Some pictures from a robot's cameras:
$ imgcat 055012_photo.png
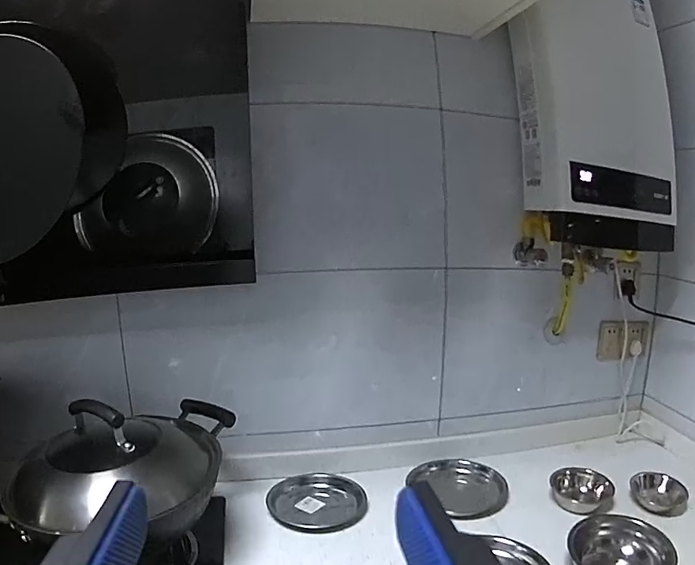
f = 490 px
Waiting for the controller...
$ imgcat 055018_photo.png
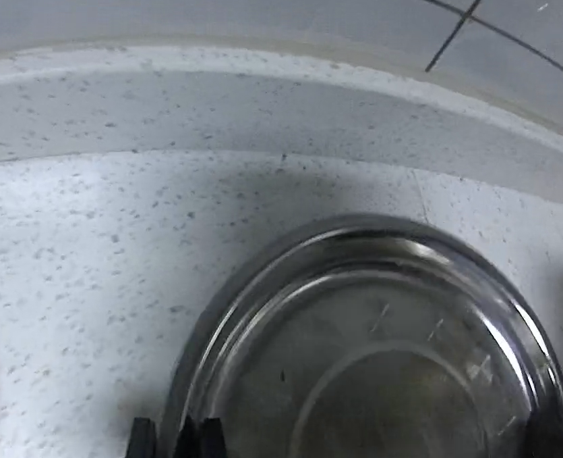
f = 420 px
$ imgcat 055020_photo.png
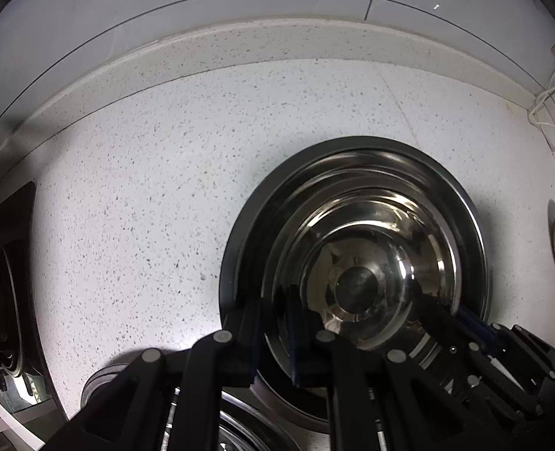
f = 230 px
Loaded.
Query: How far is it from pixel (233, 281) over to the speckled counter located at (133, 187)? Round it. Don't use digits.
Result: Eleven centimetres
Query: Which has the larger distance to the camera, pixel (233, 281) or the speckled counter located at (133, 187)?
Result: The speckled counter located at (133, 187)
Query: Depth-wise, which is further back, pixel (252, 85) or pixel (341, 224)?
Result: Pixel (252, 85)
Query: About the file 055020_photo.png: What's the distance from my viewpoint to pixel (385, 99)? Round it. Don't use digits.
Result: Eighteen centimetres
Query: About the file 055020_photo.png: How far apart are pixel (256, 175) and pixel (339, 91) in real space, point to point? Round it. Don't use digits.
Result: Eleven centimetres
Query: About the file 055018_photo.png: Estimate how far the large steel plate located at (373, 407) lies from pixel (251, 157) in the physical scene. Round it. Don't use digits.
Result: Eleven centimetres
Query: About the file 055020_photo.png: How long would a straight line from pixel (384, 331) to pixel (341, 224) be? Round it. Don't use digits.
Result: Eight centimetres
